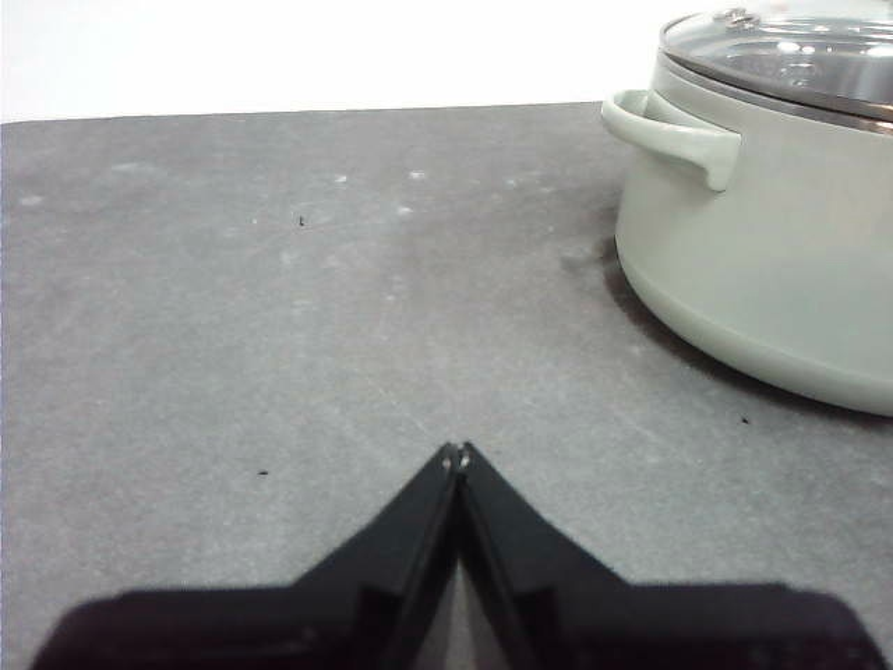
Does the pot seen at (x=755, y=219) lie closer than 5 inches to the tips of the claw? Answer in JSON. Answer: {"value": false}
